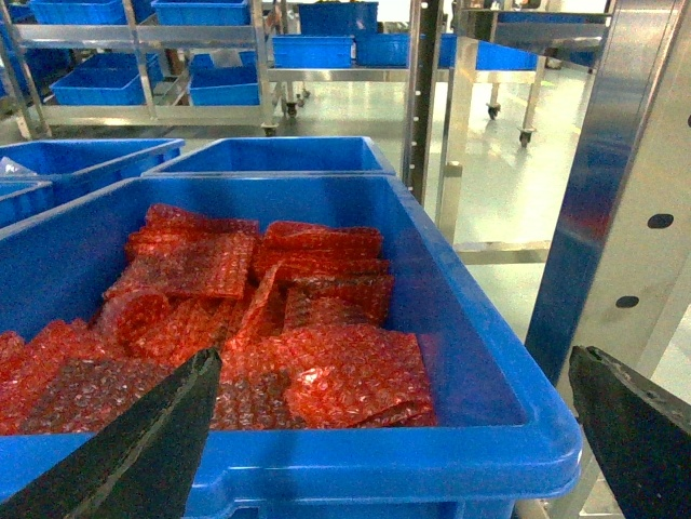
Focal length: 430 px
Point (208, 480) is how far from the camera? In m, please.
Around 0.13 m.
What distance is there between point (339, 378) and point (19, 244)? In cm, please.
Around 28 cm.
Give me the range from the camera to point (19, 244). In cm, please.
Around 34 cm.
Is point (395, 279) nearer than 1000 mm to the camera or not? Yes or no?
Yes.
